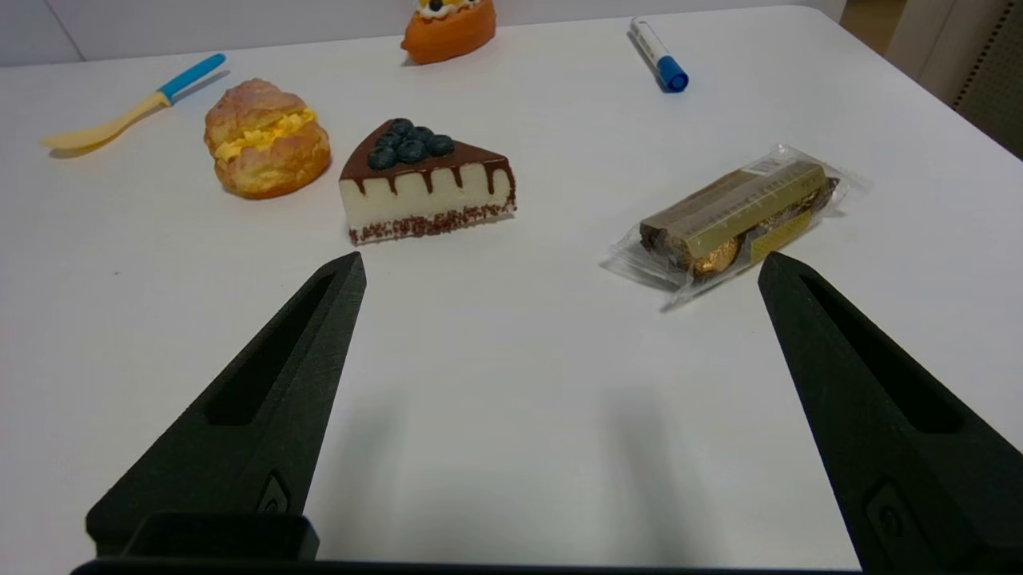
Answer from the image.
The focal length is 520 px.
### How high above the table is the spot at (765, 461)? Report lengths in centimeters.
~0.0 centimeters

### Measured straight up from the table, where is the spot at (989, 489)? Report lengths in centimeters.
~11.8 centimeters

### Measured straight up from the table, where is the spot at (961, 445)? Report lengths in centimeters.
~11.7 centimeters

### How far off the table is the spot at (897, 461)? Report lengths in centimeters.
~11.3 centimeters

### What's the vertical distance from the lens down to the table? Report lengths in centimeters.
~18.5 centimeters

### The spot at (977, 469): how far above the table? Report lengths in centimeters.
~11.8 centimeters

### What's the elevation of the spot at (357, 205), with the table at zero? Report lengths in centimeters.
~2.5 centimeters

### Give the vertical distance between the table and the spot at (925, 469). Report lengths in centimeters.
~11.8 centimeters

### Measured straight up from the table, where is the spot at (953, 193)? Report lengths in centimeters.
~0.0 centimeters

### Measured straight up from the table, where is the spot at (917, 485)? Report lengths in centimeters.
~11.5 centimeters

